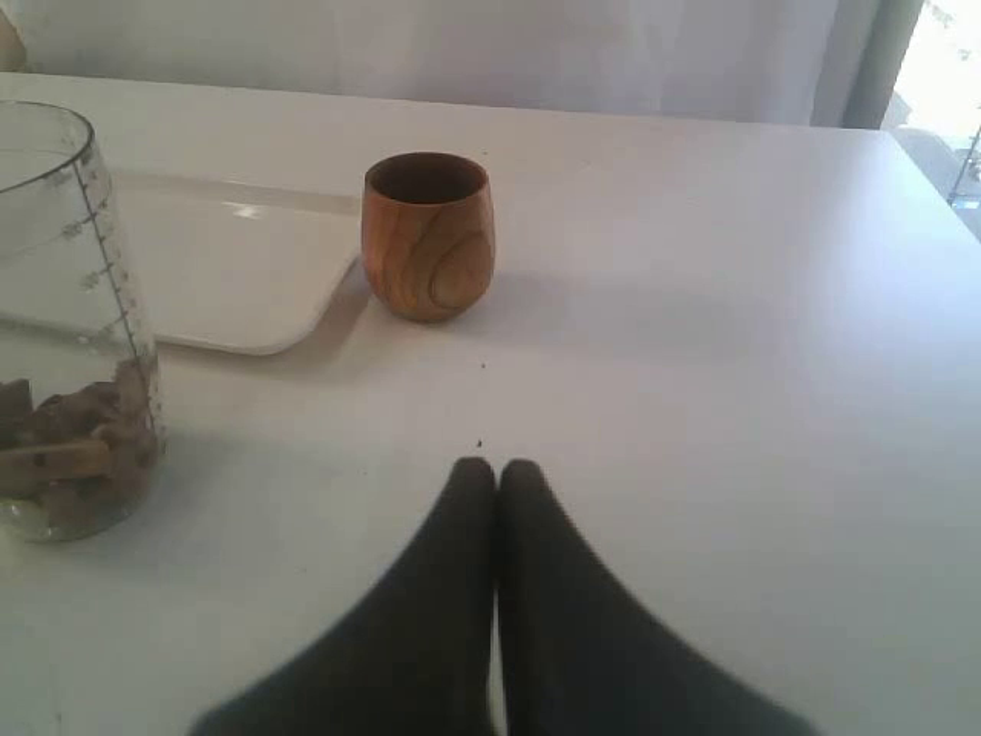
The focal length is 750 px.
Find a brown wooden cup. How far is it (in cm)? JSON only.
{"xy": [431, 233], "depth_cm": 38.2}
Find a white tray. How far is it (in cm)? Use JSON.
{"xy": [232, 282], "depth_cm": 45.2}
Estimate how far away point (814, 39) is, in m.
0.699
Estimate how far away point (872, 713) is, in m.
0.249
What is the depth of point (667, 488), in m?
0.328
